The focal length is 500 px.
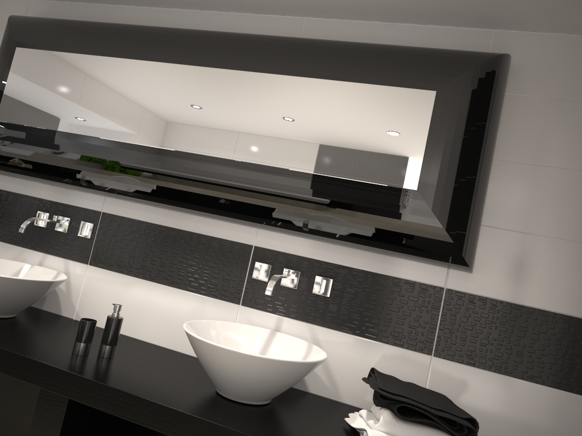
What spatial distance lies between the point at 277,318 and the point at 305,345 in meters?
0.21

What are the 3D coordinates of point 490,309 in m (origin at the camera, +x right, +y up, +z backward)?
(0.79, -0.43, -1.99)

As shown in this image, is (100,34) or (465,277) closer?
(465,277)

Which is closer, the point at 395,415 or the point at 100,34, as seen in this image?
the point at 395,415

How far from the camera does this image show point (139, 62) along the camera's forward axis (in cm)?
235

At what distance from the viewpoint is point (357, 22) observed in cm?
235

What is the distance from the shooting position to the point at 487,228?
2.04 m

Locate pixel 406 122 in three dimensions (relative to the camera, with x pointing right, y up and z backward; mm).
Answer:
(444, 303, -1943)

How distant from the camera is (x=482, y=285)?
6.61ft

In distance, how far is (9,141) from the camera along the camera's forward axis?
8.26ft

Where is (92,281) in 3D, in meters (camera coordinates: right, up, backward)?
(-1.00, -0.40, -2.54)

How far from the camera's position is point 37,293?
7.38 feet

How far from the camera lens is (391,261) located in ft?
6.99

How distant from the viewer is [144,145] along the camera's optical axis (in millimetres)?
2268

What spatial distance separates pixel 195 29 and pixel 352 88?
0.88 metres

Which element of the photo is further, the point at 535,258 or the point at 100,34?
the point at 100,34

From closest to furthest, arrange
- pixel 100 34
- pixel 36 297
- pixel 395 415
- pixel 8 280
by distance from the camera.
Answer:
pixel 395 415
pixel 8 280
pixel 36 297
pixel 100 34

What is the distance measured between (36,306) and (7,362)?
0.85 metres

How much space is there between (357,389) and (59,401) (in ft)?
3.73

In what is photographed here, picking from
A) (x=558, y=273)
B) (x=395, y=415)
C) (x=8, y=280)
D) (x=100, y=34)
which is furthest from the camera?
(x=100, y=34)

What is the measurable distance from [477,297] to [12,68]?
2.47m

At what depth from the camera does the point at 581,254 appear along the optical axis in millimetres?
1931

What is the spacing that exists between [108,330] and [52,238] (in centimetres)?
90
